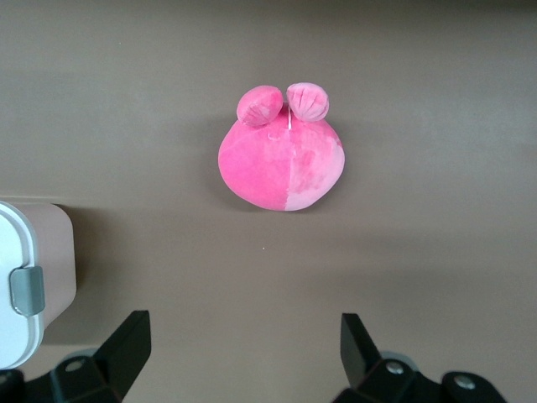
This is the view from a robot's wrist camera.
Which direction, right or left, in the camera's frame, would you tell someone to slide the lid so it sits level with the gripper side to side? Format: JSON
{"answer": "right"}
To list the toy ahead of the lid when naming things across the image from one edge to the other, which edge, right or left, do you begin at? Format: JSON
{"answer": "right"}
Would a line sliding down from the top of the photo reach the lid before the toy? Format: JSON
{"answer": "no"}
